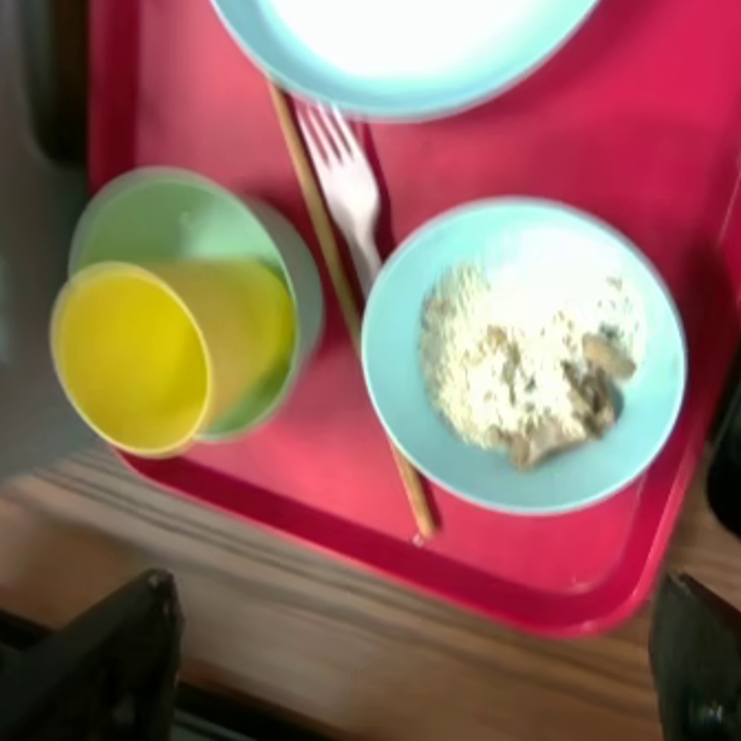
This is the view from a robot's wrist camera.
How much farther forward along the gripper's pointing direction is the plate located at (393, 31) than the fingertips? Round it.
about 24 centimetres
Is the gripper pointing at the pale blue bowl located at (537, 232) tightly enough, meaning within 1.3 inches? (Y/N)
N
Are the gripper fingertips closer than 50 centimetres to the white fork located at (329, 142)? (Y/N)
Y
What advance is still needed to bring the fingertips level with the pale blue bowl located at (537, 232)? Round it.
about 18 centimetres
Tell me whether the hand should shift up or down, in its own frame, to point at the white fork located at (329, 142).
up
